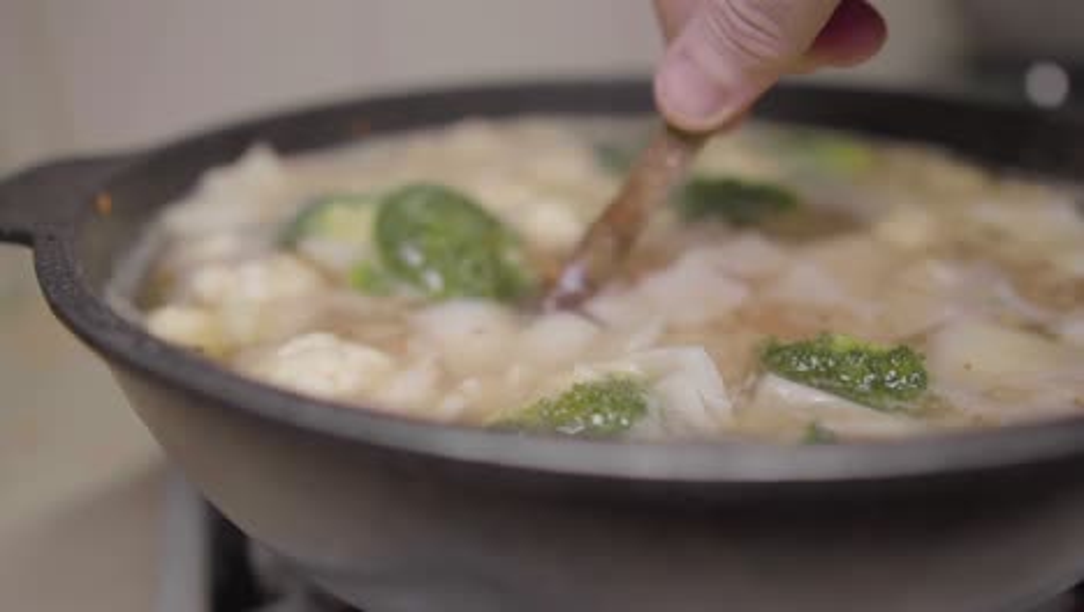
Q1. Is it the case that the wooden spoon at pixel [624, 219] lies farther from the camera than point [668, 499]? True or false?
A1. True.

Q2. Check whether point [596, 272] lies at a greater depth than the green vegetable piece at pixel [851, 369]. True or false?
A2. True.

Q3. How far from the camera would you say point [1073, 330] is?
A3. About 427 mm.

